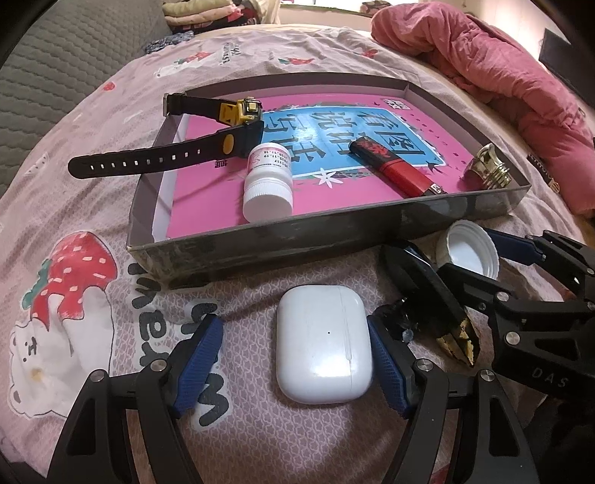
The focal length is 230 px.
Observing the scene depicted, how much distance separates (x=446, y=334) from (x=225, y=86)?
302 mm

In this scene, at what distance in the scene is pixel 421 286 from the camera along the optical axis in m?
0.106

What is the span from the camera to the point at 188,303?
0.103 metres

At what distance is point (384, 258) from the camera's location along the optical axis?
122 mm

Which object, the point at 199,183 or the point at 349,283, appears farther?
the point at 199,183

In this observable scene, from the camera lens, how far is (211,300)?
10.6cm

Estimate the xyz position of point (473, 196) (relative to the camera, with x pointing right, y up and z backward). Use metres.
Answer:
(0.109, 0.030, -0.112)

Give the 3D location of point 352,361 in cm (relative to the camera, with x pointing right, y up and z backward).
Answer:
(2.3, -4.9, -8.6)

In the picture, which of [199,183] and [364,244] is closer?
[364,244]

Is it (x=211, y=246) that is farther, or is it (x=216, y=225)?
(x=216, y=225)

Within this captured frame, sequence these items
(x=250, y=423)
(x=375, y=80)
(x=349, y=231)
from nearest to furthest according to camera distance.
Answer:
1. (x=250, y=423)
2. (x=349, y=231)
3. (x=375, y=80)

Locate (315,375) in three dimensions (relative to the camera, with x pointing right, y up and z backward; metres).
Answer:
(0.007, -0.053, -0.082)

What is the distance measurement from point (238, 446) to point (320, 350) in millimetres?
59

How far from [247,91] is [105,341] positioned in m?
0.273

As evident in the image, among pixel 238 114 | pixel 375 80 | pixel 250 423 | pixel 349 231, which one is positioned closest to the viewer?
pixel 250 423

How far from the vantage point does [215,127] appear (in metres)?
0.194

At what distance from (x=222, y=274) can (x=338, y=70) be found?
1.338ft

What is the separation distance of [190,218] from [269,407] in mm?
110

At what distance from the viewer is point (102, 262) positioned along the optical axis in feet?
0.367

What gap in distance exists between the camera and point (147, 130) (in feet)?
0.654

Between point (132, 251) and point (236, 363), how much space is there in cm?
6.8

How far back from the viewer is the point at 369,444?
7.3cm

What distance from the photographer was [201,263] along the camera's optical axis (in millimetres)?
100
